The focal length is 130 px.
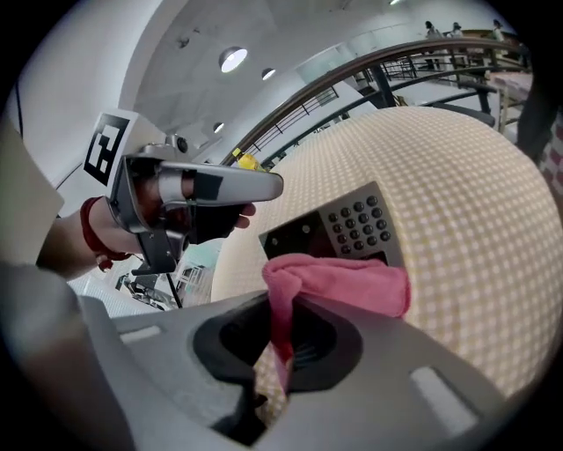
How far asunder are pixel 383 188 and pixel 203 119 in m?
6.09

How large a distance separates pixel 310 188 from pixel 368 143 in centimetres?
21.5

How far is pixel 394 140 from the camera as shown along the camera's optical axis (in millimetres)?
241

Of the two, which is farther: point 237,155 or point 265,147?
point 265,147

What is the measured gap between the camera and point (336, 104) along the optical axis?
374.6 centimetres

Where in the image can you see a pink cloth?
[344, 284]

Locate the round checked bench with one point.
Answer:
[456, 167]

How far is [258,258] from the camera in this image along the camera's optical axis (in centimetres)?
32.8

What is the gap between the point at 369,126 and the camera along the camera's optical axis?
34.2 centimetres

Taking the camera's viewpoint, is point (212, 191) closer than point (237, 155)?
Yes

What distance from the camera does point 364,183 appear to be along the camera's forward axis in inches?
9.55

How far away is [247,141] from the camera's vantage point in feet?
3.19

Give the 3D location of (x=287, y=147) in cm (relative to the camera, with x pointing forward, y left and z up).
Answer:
(100.2, -2.0, 62.2)

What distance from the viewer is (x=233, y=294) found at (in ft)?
1.00

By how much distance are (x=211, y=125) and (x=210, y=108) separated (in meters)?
0.66

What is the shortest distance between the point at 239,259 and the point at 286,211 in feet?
0.66

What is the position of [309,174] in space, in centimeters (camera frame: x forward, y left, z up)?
(40.8, -7.8, 15.6)

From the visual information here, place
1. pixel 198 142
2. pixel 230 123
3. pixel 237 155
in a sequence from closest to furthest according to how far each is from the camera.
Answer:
pixel 237 155
pixel 198 142
pixel 230 123

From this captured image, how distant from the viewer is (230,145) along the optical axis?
571.6cm
